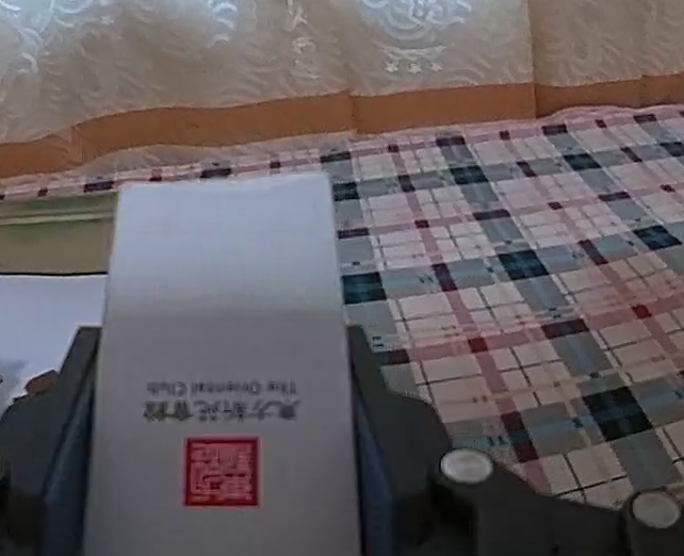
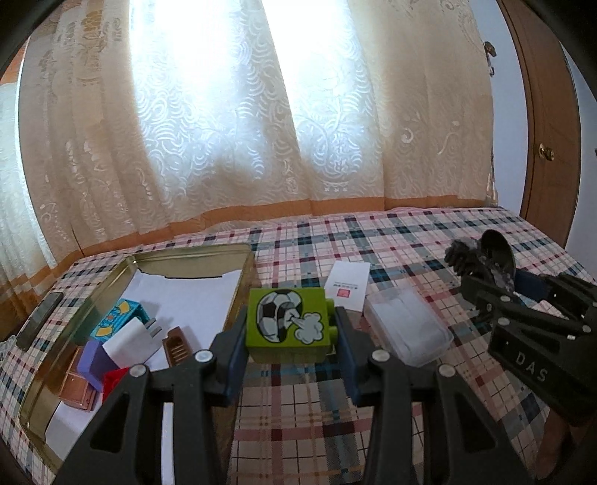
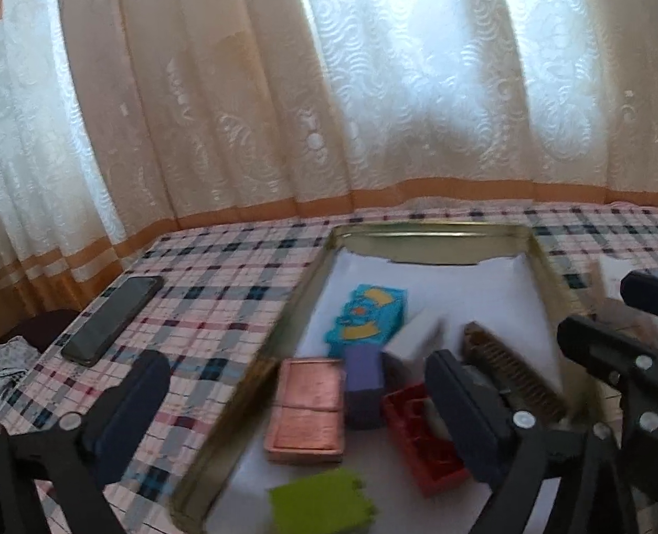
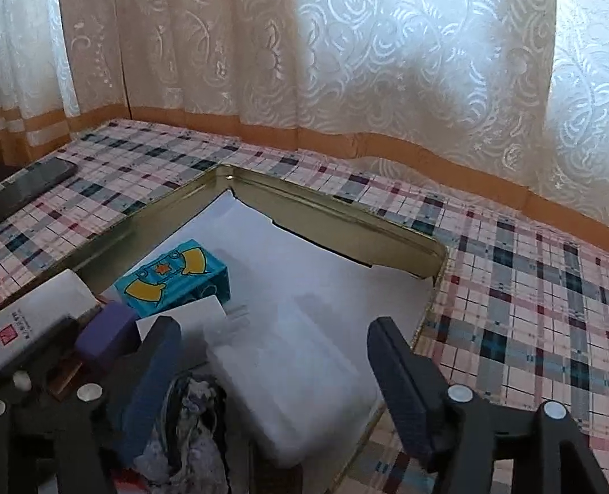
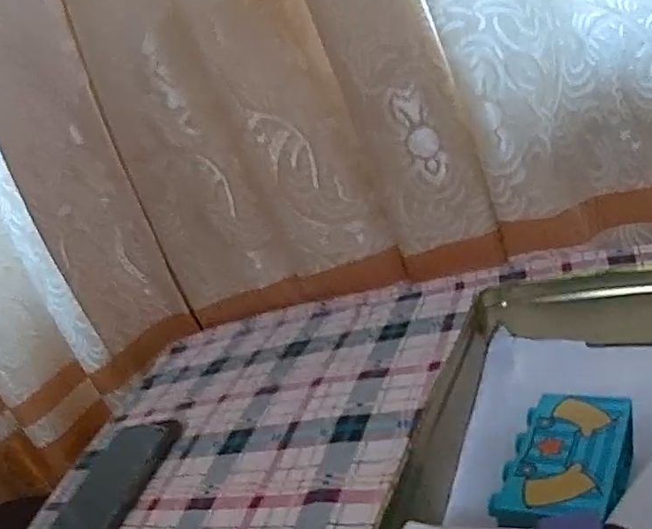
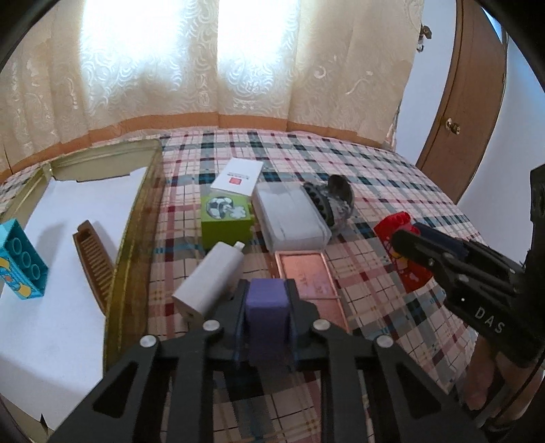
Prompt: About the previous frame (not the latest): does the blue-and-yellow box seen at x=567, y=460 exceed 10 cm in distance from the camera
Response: Yes.

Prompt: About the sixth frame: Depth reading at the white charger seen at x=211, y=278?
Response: 11.0 cm.

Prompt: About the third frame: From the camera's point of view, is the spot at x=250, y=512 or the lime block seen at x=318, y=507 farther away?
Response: The spot at x=250, y=512.

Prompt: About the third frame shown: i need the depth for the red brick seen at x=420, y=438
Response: 14.3 cm.

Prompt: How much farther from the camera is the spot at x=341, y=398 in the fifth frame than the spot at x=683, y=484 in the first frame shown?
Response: 13.3 cm.

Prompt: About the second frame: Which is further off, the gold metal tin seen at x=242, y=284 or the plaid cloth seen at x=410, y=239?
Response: The plaid cloth.

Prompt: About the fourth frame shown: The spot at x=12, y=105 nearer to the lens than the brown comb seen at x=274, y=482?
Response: No.

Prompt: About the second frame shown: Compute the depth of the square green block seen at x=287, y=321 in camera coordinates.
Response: 10.1 cm.

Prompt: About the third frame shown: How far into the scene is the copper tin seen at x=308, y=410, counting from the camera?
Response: 17.2 cm.

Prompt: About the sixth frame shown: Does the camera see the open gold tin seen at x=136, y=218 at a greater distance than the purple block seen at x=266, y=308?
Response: Yes.

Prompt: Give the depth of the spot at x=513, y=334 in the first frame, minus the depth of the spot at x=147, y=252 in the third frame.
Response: -20.6 cm.

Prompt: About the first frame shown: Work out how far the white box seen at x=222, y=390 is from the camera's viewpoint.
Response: 9.8 cm.

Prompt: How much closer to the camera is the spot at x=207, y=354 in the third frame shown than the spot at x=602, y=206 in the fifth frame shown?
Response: 13.8 cm.

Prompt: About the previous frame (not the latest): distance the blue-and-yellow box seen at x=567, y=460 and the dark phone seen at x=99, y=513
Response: 29.2 cm.

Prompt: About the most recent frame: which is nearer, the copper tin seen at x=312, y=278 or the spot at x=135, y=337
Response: The spot at x=135, y=337.

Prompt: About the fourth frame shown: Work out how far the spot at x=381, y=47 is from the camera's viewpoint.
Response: 32.6 cm.

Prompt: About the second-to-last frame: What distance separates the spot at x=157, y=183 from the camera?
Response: 48.9 cm.

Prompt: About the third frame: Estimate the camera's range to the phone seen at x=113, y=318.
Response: 31.2 cm.

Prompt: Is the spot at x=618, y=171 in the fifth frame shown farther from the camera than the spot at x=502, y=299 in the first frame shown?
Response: Yes.

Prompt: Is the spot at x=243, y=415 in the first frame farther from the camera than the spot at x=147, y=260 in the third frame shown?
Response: No.

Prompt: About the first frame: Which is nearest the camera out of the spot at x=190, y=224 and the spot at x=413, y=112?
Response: The spot at x=190, y=224.

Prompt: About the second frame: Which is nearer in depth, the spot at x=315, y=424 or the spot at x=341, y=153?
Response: The spot at x=315, y=424.

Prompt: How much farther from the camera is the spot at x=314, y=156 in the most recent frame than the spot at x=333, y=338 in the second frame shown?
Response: 24.7 cm.

